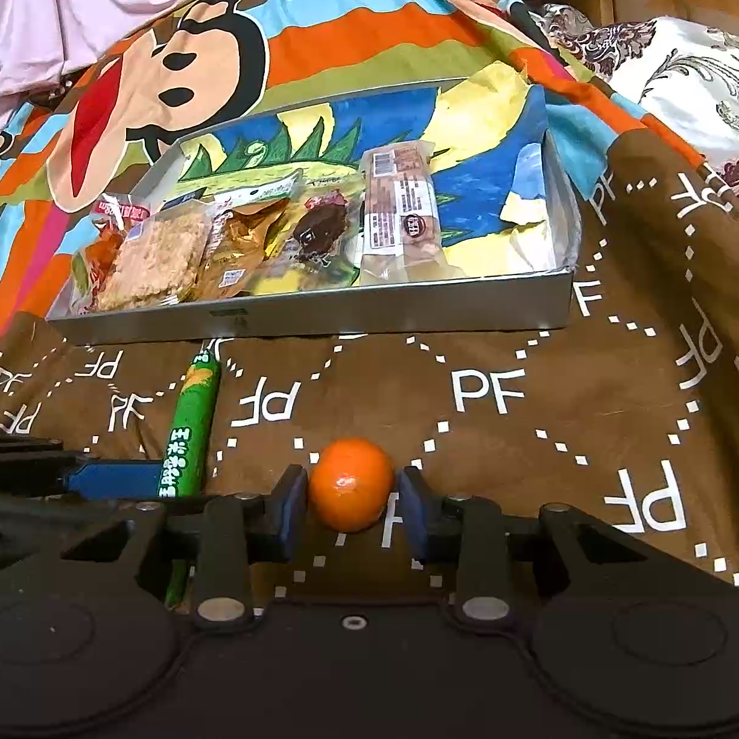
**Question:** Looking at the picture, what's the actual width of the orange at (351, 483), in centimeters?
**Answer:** 2.5 cm

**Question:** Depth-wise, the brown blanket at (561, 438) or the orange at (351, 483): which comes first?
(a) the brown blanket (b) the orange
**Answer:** (b)

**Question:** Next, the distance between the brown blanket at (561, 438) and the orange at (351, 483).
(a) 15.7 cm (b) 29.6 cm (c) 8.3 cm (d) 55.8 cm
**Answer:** (c)

